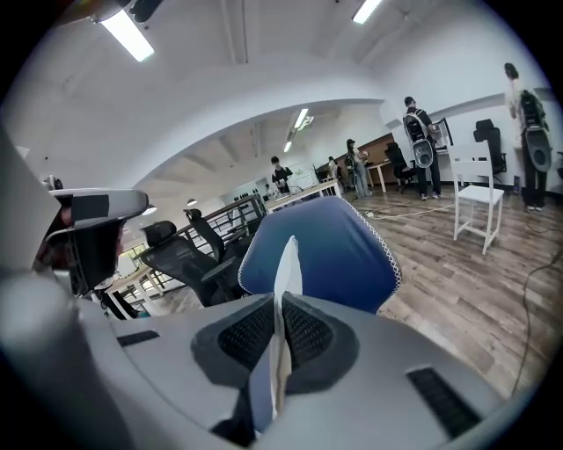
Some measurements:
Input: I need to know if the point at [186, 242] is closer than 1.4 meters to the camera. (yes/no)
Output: Yes
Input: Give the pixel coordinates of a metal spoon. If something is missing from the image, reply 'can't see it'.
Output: can't see it
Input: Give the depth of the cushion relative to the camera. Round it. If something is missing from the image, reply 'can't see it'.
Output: About 0.3 meters
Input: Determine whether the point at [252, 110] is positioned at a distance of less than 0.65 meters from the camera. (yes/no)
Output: No
